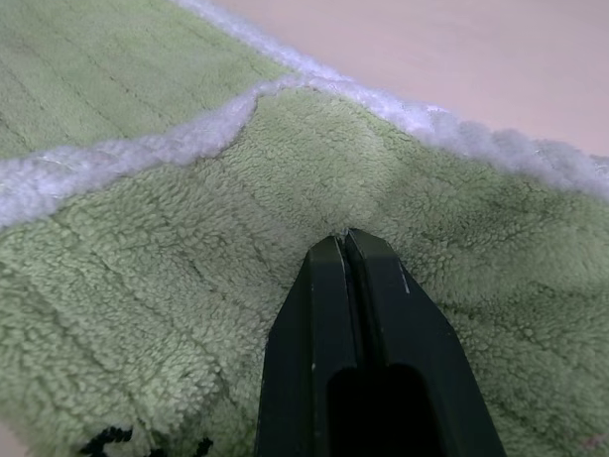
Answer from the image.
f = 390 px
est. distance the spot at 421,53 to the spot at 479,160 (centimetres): 6.1
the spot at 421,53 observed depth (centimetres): 14.2
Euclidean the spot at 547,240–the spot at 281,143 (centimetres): 7.1
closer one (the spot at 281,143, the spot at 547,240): spot at 547,240
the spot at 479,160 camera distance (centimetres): 10.2
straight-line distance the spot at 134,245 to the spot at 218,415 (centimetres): 4.0
